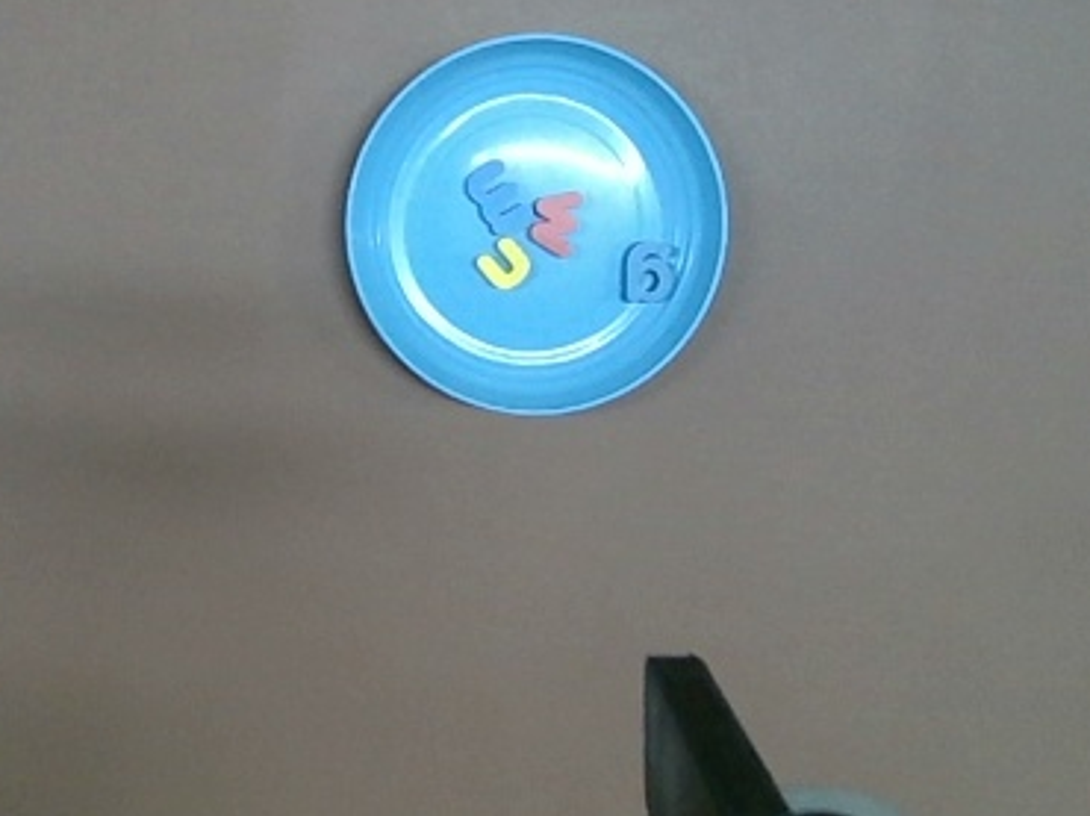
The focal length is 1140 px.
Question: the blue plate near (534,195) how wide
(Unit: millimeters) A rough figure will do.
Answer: Around 195 mm across.

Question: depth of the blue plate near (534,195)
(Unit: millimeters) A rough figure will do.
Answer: Roughly 604 mm from the viewpoint.

